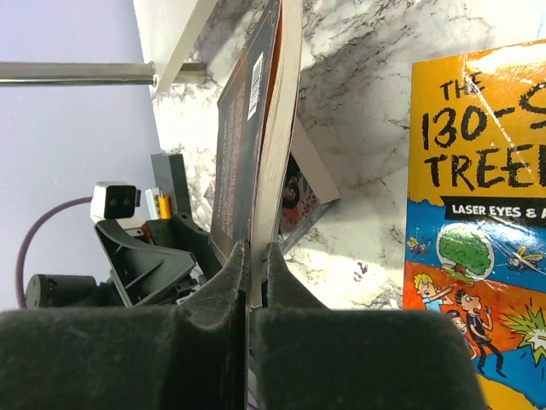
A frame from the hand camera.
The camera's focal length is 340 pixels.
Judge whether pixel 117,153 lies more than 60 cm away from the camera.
yes
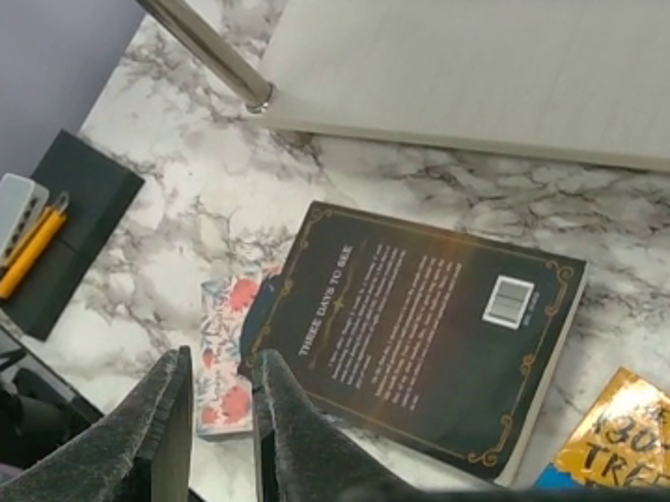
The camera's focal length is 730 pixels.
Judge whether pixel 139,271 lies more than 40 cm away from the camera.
yes
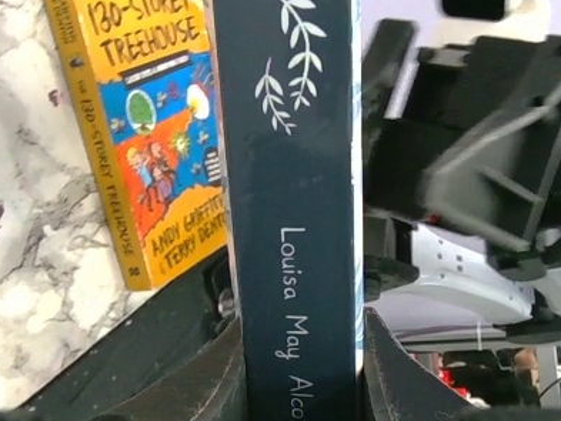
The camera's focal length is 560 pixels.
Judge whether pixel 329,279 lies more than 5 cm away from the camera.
yes
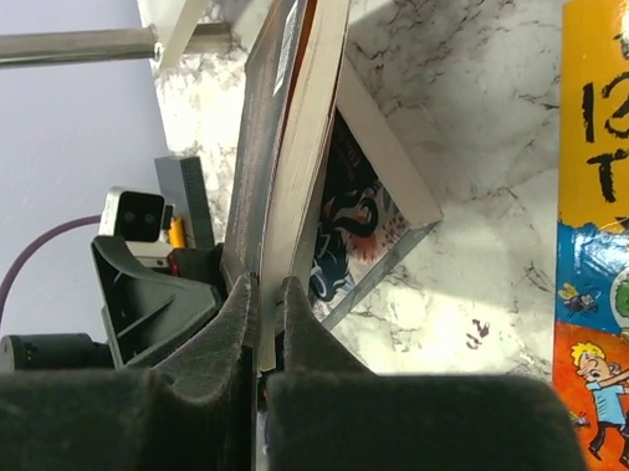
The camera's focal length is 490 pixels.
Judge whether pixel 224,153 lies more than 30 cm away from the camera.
yes
